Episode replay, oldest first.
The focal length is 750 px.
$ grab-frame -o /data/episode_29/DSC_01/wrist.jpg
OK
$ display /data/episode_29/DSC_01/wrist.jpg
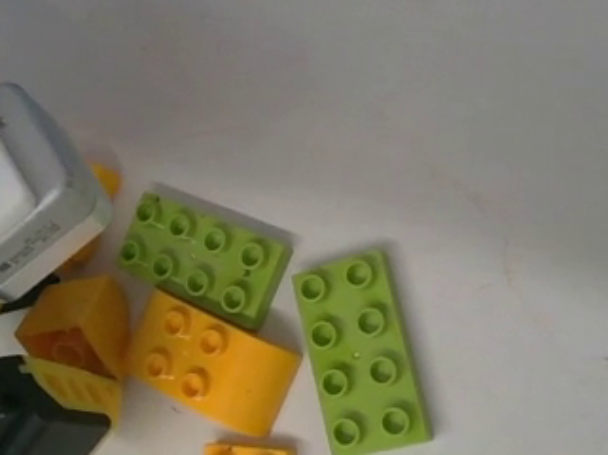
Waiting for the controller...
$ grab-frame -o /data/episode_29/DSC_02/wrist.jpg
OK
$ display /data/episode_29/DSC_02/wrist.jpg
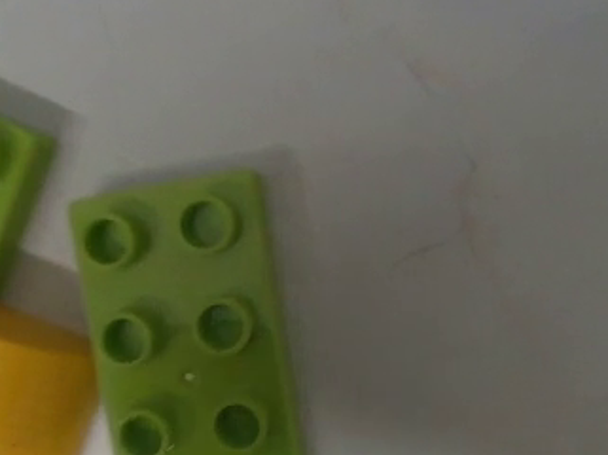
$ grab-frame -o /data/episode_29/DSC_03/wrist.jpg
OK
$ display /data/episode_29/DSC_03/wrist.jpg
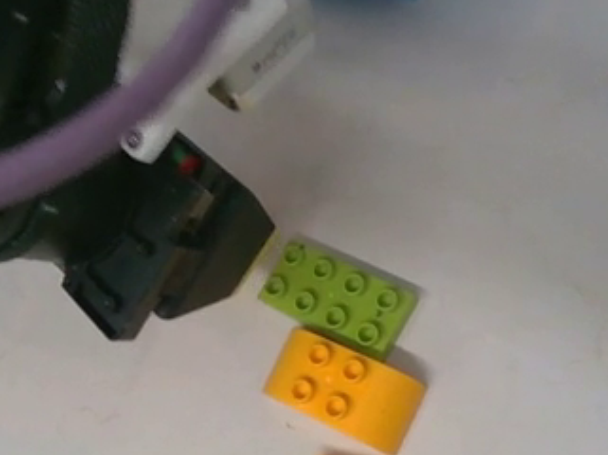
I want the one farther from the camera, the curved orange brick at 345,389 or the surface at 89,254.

the curved orange brick at 345,389

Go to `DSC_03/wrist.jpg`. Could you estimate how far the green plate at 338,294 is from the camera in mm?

323 mm

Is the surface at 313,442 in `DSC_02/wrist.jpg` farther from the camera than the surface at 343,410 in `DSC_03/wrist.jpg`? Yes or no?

no

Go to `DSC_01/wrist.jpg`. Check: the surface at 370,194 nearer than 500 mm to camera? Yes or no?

yes

